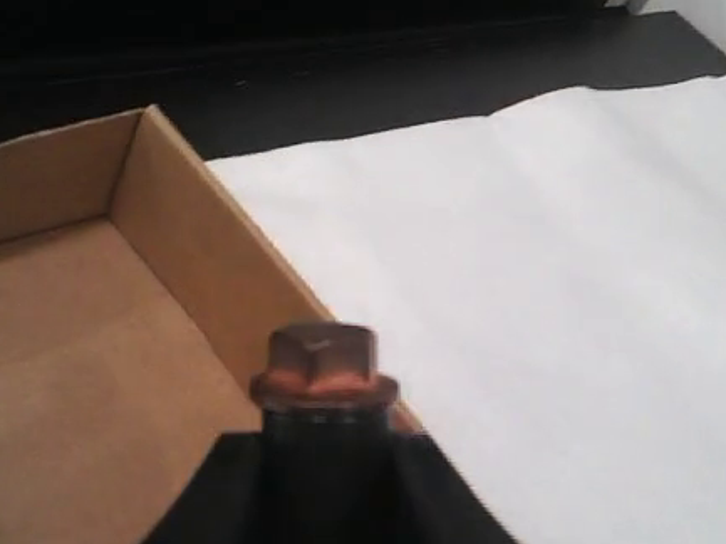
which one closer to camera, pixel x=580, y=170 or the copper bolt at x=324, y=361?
The copper bolt at x=324, y=361

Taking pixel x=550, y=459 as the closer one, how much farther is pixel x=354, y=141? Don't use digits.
Seven centimetres

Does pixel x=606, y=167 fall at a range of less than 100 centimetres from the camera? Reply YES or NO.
YES

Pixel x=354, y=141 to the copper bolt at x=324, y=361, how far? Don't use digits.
Twenty-eight centimetres

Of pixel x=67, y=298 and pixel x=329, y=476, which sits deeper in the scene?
Pixel x=67, y=298

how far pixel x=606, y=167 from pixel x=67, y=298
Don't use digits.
Thirty-one centimetres

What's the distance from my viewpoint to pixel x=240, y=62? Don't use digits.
Thirty-nine centimetres

